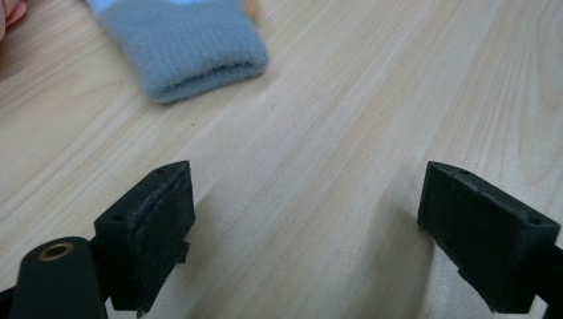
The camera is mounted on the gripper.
Seen from the camera, of the spot at pixel x=381, y=165 and the spot at pixel x=75, y=63 the further one is the spot at pixel x=75, y=63.
Seen from the camera, the grey-cuffed blue knit glove at x=193, y=49 lies at a depth of 0.12m.
From the spot at pixel x=381, y=165 to the grey-cuffed blue knit glove at x=193, y=49 it is 0.09m.
Weighing the spot at pixel x=134, y=91 against the spot at pixel x=367, y=204 for camera distance, the nearer is the spot at pixel x=367, y=204.
From the lens, the spot at pixel x=96, y=19 is about 0.15m away.
The picture puts the spot at pixel x=321, y=181 at a depth of 0.11m.
